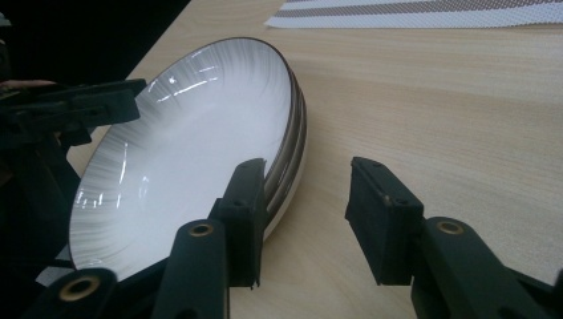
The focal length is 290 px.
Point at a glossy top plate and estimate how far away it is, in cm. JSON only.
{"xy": [153, 182], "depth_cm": 23.4}
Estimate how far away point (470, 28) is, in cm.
17.4
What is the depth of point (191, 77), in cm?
25.2
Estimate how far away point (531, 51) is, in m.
0.149
